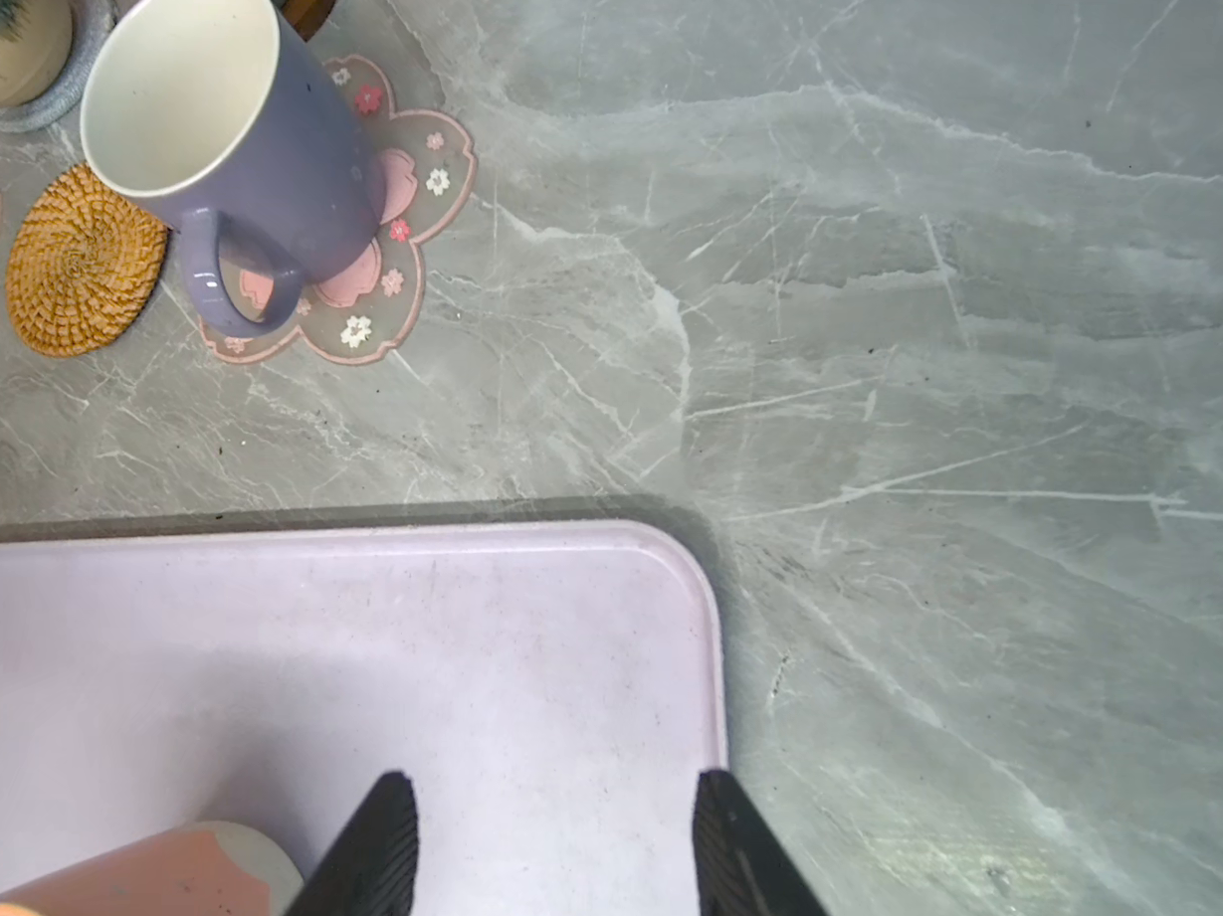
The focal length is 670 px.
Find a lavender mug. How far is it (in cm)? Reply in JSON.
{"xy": [188, 66], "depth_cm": 27.4}
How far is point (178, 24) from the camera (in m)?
0.264
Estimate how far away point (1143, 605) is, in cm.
20.8
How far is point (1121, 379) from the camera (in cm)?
22.2
